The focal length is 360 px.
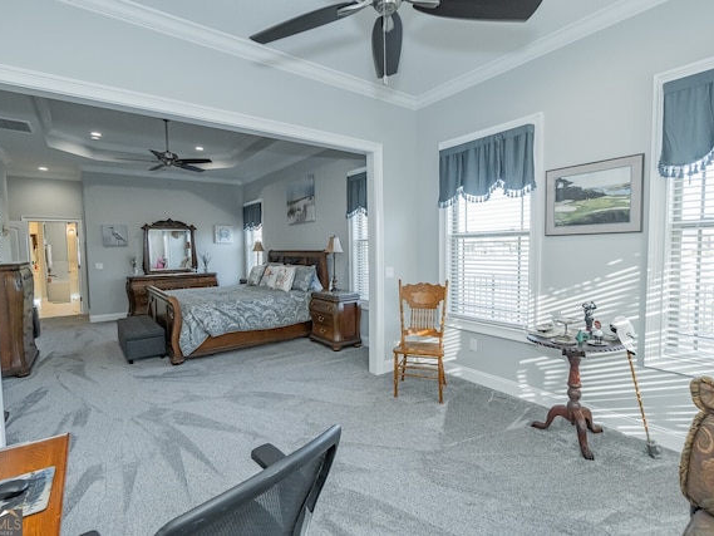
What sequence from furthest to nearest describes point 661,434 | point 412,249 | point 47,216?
point 47,216 > point 412,249 > point 661,434

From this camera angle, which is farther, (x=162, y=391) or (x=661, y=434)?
(x=162, y=391)

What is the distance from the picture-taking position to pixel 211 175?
7688 mm

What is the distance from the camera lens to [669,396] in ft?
8.13

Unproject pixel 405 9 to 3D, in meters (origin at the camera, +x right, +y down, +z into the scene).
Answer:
(0.33, -1.76, 2.47)

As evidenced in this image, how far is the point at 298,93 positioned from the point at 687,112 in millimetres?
2747

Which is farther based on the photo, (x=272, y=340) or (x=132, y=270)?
(x=132, y=270)

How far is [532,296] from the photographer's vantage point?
10.3 ft

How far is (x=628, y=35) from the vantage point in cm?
257

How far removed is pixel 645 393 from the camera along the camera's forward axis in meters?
2.58

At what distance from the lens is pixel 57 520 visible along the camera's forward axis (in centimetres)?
86

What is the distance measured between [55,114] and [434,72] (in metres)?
4.60

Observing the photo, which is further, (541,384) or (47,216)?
(47,216)

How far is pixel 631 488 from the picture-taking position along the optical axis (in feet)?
6.83

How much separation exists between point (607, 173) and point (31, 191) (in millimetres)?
9209

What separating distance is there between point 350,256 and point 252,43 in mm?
2994

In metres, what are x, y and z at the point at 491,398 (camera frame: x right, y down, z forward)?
(1.19, 1.16, 3.27)

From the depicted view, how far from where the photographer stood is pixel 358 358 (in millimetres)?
4402

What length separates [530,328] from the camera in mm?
3167

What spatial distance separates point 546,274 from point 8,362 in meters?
5.34

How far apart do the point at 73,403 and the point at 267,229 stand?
15.5 ft

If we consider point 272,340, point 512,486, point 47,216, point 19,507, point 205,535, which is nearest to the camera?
point 205,535

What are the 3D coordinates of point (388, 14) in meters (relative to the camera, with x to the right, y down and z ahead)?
(0.16, -1.31, 1.87)
